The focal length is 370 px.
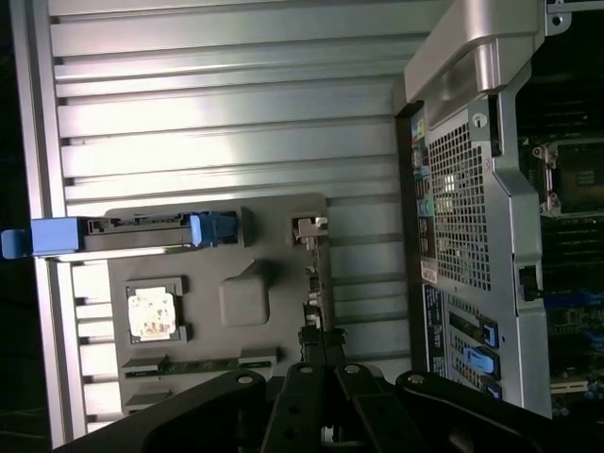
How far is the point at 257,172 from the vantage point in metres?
0.369

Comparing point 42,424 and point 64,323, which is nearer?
point 64,323

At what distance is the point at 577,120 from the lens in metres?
0.351

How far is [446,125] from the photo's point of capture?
27.5 centimetres

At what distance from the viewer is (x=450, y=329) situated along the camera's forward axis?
0.347m

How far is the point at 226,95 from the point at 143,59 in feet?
0.294

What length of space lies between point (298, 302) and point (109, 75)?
294 millimetres

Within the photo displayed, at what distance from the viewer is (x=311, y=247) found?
288 mm

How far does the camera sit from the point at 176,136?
36.8cm

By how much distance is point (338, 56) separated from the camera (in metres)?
0.365

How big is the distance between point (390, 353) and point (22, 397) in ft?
4.545

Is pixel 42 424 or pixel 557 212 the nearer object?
pixel 557 212

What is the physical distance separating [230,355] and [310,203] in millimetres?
169

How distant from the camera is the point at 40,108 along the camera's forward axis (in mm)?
369

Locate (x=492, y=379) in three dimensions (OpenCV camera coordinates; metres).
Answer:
(0.124, 0.096, 0.238)

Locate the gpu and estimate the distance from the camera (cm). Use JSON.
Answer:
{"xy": [311, 282], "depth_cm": 29.7}

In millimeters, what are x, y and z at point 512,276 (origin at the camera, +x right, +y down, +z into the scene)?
(119, 25, 206)
